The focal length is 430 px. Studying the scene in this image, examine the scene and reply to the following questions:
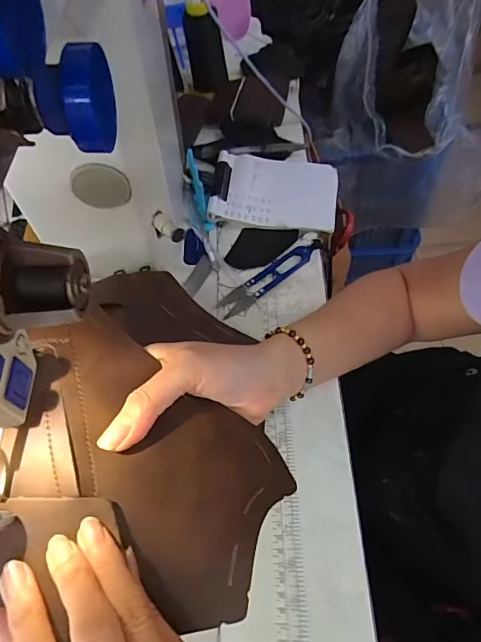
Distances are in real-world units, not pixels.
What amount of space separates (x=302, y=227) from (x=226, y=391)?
11.28 inches

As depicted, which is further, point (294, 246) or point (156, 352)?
point (294, 246)

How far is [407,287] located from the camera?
1.228ft

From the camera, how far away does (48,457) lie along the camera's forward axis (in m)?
0.211

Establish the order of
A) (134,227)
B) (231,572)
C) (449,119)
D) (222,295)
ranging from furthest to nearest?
(449,119)
(222,295)
(134,227)
(231,572)

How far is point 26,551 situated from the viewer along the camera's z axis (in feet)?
0.626

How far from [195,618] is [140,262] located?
0.334 meters

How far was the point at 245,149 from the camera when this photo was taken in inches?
20.96

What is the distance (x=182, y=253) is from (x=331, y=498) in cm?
28.7

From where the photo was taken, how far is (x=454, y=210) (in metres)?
0.854

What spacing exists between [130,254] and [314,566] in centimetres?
32.6

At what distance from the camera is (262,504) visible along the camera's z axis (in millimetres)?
229

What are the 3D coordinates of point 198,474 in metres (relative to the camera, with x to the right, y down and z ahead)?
(-0.022, 0.080, 0.227)

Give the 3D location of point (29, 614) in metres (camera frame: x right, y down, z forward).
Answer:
(-0.084, 0.116, 0.172)

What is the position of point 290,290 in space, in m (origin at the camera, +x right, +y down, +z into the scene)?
(0.052, -0.032, 0.454)

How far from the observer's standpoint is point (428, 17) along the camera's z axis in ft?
2.243

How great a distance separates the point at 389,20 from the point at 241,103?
0.266 m

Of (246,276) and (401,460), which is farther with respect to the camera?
(246,276)

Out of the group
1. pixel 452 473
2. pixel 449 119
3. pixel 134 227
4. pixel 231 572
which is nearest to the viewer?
pixel 231 572

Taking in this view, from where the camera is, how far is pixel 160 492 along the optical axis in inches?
8.47

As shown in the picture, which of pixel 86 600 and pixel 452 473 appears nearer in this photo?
pixel 86 600

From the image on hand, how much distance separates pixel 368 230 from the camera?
90.4 centimetres

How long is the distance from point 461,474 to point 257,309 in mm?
232
